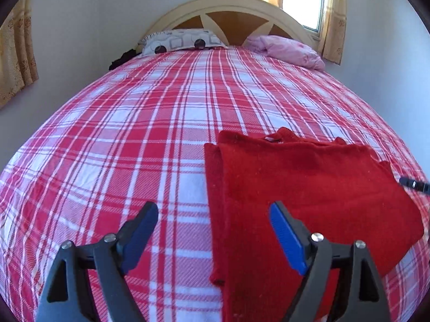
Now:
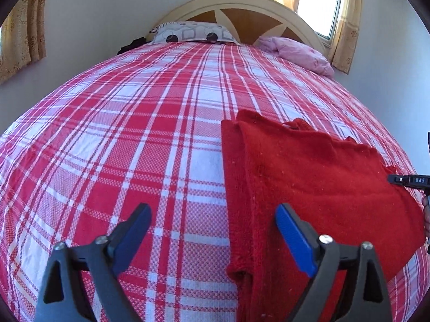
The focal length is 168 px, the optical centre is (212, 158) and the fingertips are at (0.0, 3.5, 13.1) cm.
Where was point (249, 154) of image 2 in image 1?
[227, 178]
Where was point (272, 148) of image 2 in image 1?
[252, 167]
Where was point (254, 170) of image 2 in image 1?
[231, 193]
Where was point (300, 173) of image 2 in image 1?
[280, 188]
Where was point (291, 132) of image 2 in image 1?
[273, 146]
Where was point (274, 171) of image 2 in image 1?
[250, 192]
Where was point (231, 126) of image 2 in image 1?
[212, 150]
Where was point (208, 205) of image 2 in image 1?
[195, 224]
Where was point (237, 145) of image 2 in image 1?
[218, 169]
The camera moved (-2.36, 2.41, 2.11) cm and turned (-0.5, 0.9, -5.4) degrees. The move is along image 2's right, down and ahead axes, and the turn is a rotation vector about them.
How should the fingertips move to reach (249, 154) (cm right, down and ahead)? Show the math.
Match in image 1: (227, 178)
Lens distortion: small
Corrected for the turn = (227, 178) rotated by (0.5, -0.9, 5.4) degrees = (222, 178)
Shift in x = 222 − 249 = -27 px
Pixels from centre = 222 − 212 = 10 px
Depth = (focal length × move right − pixels from centre × move ahead) ÷ shift = (168 × (-2.36) − 10 × 2.11) ÷ (-27) = (-396.48 − 21.1) ÷ (-27) = -417.58 ÷ (-27) = 15.5 cm
Right of the camera = (x − centre x) × depth ÷ focal length = (249 − 212) × 15.5 ÷ 168 = 3.4 cm
Down from the camera = (y − centre y) × depth ÷ focal length = (154 − 158) × 15.5 ÷ 168 = -0.4 cm
From the fingertips = (right, down, depth) − fingertips = (3.4, -0.4, 15.5) − (0.0, 3.5, 13.1) = (3.4, -3.9, 2.4) cm
Between the fingers? no
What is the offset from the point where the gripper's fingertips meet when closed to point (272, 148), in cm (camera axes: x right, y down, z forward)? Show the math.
Match in image 1: (252, 167)
Lens distortion: too large to triangulate
Estimated depth ≈ 17.3 cm
Right of the camera ≈ 6.6 cm
Down from the camera ≈ -1.0 cm
From the fingertips = (right, down, depth) − fingertips = (6.6, -1.0, 17.3) − (0.0, 3.5, 13.1) = (6.6, -4.5, 4.2) cm
Between the fingers? no
